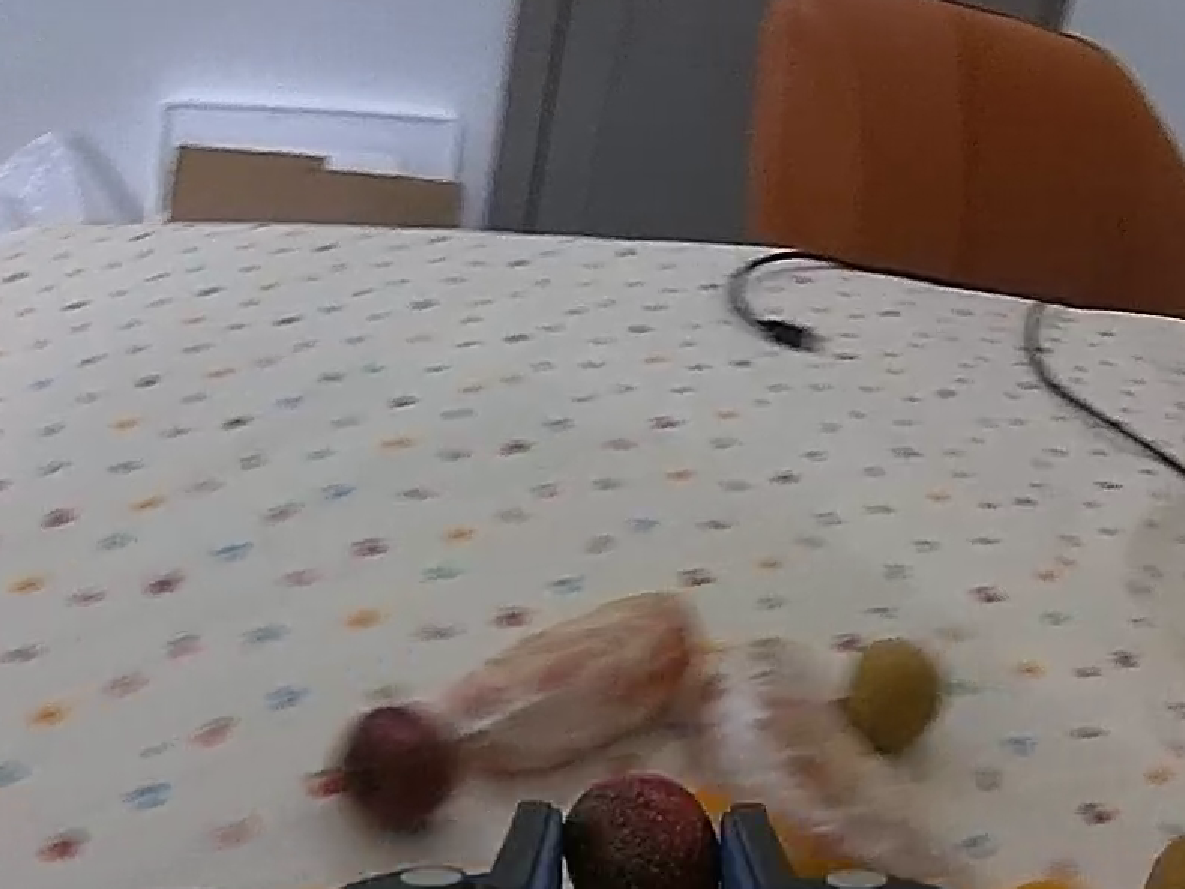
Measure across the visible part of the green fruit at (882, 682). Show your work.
True size ≈ 2.5 cm
Edge pixels: (855, 655), (927, 727)
Size in the image = √((927 - 855)² + (727 - 655)²) = 102 px
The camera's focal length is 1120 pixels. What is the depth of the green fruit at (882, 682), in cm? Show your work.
Depth = focal length × true size / size in the image = 1120 × 2.5 / 102 = 27.5 cm
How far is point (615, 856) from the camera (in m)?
0.138
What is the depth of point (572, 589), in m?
0.295
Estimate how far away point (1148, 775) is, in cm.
26.7
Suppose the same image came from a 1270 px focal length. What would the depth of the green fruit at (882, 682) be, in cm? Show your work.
Depth = focal length × true size / size in the image = 1270 × 2.5 / 102 = 31.1 cm
